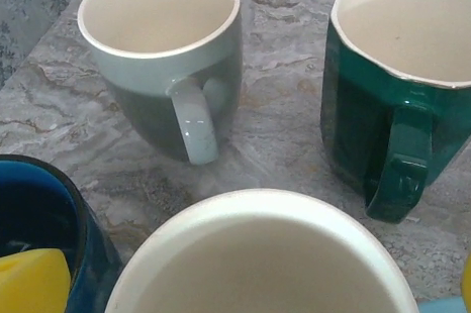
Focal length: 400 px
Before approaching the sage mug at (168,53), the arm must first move 42 mm left and 24 mm up.
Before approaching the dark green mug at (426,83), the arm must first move 59 mm right and 23 mm up.
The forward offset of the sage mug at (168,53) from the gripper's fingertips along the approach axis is 102 mm.
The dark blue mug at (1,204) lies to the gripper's left.
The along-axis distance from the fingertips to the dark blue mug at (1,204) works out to 71 mm.
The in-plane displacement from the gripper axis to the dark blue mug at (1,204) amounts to 116 mm left and 36 mm down.
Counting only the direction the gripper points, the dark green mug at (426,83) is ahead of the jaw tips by 69 mm.
